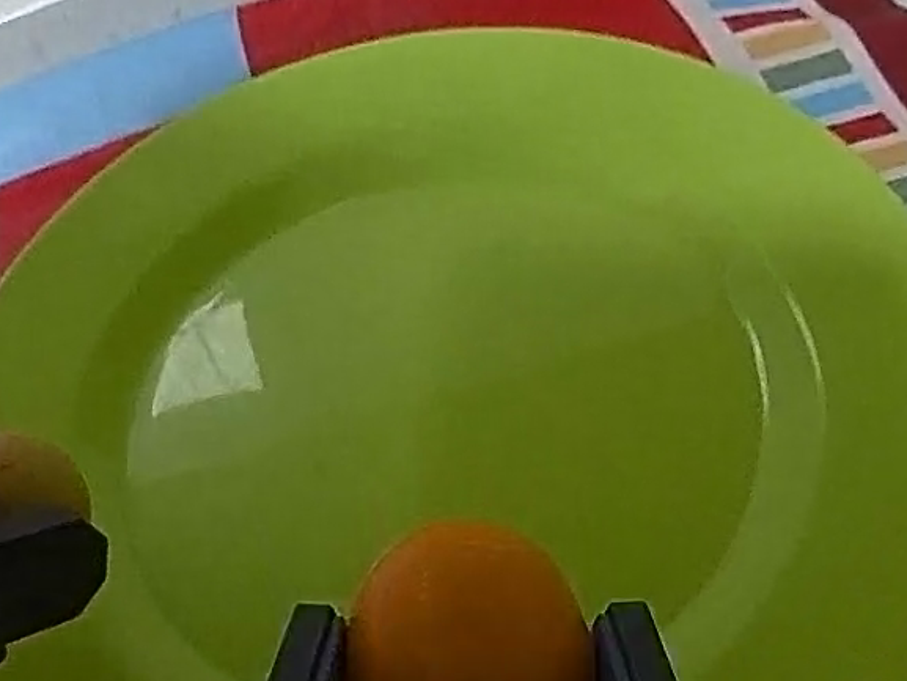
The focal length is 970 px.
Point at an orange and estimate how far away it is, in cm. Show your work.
Pixel: (470, 655)
Opposite edges: (348, 658), (594, 658)
Size in pixels = 594 − 348 = 246 px
True size ≈ 2.9 cm
Distance from the camera = focal length × true size / size in pixels = 970 × 2.9 / 246 = 11.4 cm
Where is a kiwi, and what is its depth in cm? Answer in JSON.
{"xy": [7, 478], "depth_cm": 14.1}
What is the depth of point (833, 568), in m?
0.153
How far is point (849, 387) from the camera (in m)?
0.173
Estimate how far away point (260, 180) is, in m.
0.233
